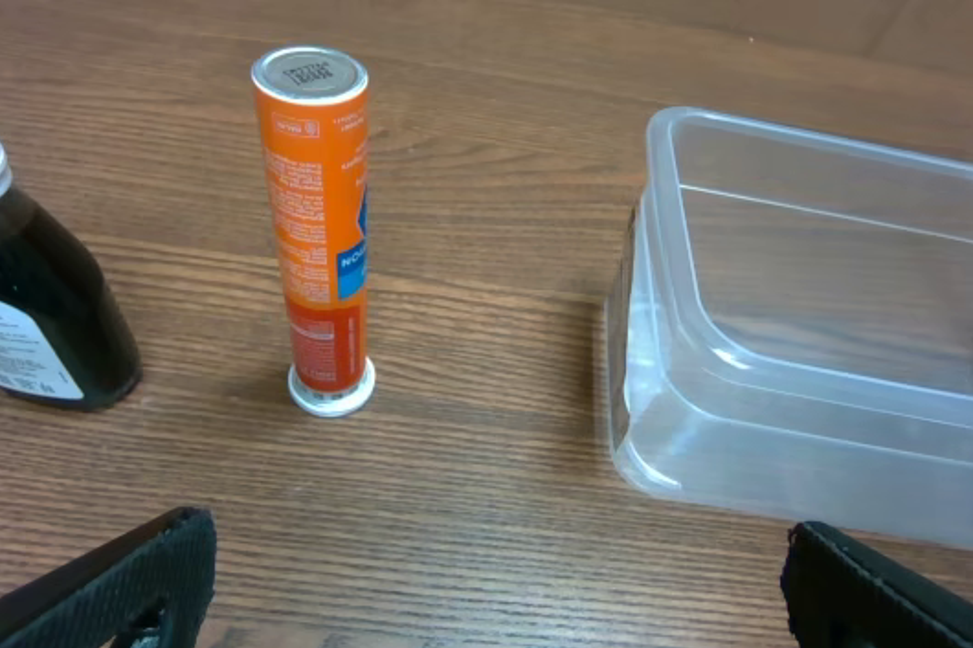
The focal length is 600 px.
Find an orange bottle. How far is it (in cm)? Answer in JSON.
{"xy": [309, 79], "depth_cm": 14.1}
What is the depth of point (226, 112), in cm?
35.0
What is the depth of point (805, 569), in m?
0.089
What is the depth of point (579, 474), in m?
0.240
